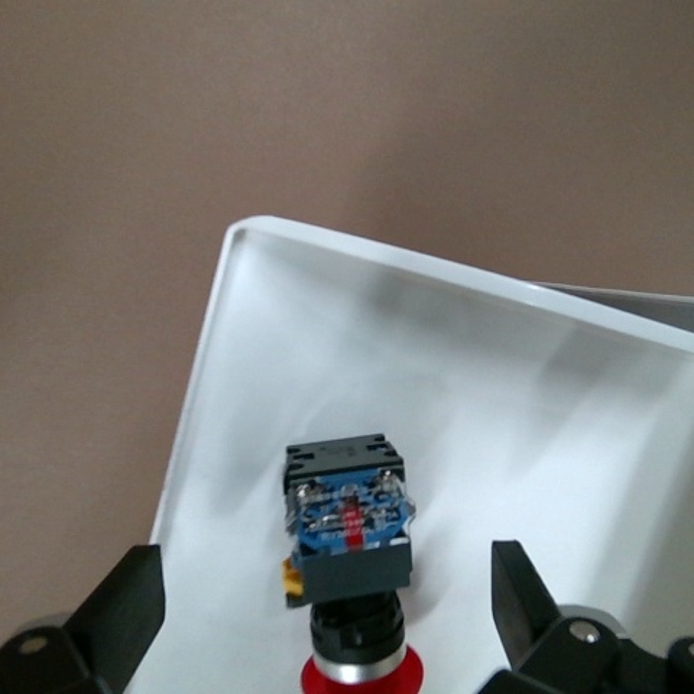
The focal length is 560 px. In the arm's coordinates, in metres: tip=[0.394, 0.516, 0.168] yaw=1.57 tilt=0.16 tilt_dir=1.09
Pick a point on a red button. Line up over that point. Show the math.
Red button: at (350, 555)
Going straight down, the gripper lands at: (328, 552)
Error right in the picture ≈ 0.005 m
Error up in the picture ≈ 0.006 m
Picture right, in the arm's axes = (cos(yaw), sin(yaw)) = (cos(1.57), sin(1.57)) = (0.001, 1.000)
Picture up, in the arm's axes = (-sin(yaw), cos(yaw)) = (-1.000, 0.001)
Move = error right · picture right + error up · picture up = 0.005 · (0.001, 1.000) + 0.006 · (-1.000, 0.001) = (-0.006, 0.005) m
Target = tip + move = (0.394, 0.516) + (-0.006, 0.005) = (0.388, 0.521) m
Distance to move = √((-0.006)² + 0.005²) = 0.008 m
Already lined up (within 0.02 m)? 0.008 < 0.02, so yes
